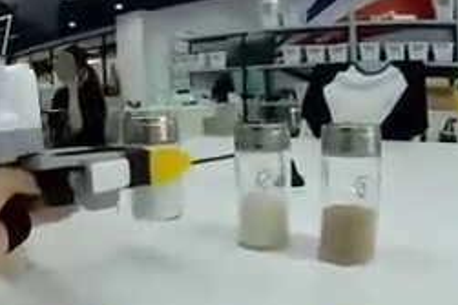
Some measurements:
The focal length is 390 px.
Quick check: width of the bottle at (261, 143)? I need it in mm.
About 49 mm
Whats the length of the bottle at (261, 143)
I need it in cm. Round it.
About 12 cm
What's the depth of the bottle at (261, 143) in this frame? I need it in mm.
About 351 mm
